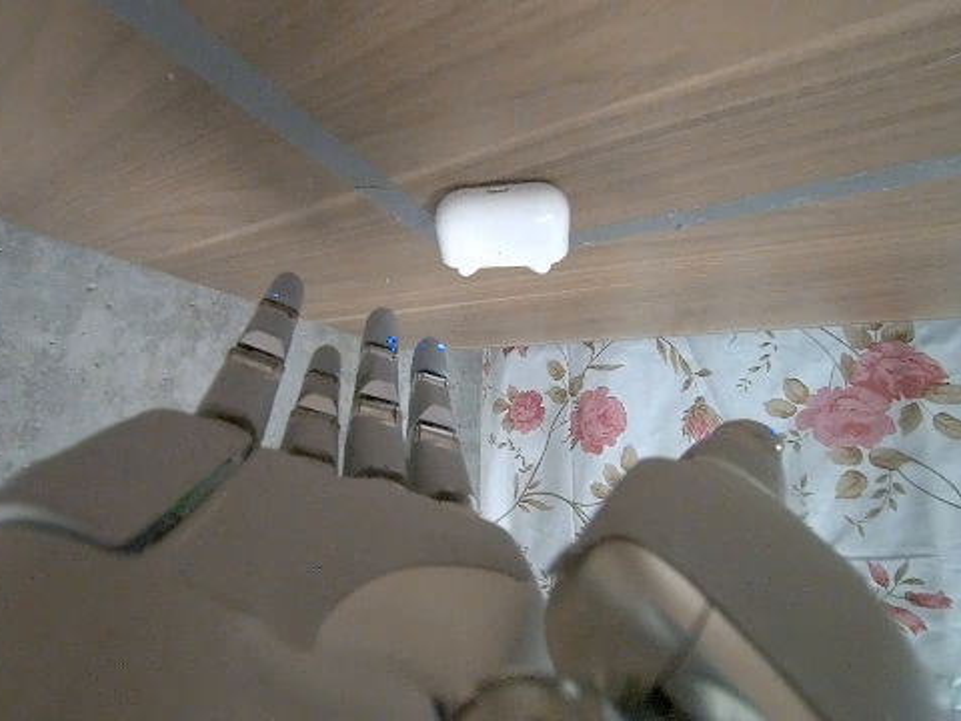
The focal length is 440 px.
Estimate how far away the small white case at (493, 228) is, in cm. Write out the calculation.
True span ≈ 5.7 cm
Endpoints: (437, 230), (569, 227)
Apparent span = √((569 - 437)² + (230 - 227)²) = 132 px
Distance from the camera = focal length · true span / apparent span = 440 · 5.7 / 132 = 19.0 cm
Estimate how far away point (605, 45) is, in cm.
12.3
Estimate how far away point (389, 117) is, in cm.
15.6
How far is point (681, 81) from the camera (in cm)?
13.4
